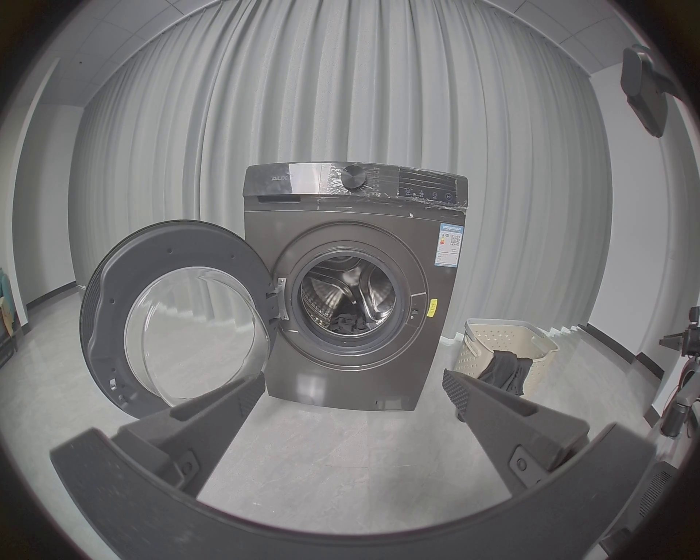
Please report the distance between the lens and the point at (x=370, y=216).
I'd estimate 0.442 m.
Please report the distance between the lens and the washing machine located at (x=342, y=379).
I'd estimate 0.608 m.
Please report the distance between the lens and the point at (x=324, y=152).
I'd estimate 0.846 m.
Please report the distance between the lens and the point at (x=341, y=403).
I'd estimate 0.648 m.
Please report the distance between the lens and the point at (x=464, y=268).
I'd estimate 1.025 m.
Please report the distance between the lens and the point at (x=319, y=383).
I'd estimate 0.622 m.
